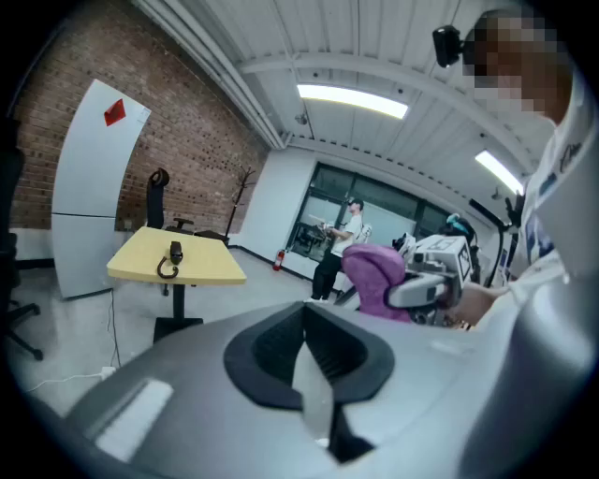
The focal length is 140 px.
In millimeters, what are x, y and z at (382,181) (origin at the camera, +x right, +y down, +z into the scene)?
(1737, -1142, 2727)

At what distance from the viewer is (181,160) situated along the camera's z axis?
1.298 m

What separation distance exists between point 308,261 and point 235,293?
1620mm

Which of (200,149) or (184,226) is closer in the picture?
(200,149)

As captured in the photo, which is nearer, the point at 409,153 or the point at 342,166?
the point at 409,153

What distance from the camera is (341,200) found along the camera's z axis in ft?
9.509

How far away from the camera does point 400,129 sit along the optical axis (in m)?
1.484

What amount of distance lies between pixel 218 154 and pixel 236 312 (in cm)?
214.7

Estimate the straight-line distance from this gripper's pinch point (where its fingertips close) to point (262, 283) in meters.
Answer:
2.198

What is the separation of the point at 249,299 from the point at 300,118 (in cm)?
241.9

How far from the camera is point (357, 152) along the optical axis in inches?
95.37

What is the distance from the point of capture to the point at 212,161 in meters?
1.749

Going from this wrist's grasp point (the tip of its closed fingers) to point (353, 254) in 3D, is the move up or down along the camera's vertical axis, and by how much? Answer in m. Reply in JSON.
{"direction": "up", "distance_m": 0.025}

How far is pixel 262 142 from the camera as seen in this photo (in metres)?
2.597

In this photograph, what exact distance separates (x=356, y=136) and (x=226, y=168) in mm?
2245

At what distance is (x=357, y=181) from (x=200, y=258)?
308.2 centimetres

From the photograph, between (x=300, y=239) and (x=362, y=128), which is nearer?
(x=362, y=128)

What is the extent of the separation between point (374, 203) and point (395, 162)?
93.4cm

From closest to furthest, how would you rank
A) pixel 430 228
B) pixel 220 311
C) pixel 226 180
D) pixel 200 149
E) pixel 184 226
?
pixel 220 311, pixel 200 149, pixel 184 226, pixel 226 180, pixel 430 228

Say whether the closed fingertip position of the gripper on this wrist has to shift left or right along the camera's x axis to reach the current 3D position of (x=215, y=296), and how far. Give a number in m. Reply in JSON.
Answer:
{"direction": "left", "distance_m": 0.962}

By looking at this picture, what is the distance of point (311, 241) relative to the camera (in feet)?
9.708

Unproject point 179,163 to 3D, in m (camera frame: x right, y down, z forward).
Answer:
(-1.493, -0.870, 1.293)

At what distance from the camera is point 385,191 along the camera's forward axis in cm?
273.9

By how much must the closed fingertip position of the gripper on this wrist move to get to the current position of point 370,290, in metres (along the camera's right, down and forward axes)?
(0.079, 0.018, 0.054)

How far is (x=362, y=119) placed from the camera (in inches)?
63.73

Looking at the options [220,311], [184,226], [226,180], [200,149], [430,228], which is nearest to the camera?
[220,311]

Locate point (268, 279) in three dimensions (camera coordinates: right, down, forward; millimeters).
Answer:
(-570, 754, 2285)
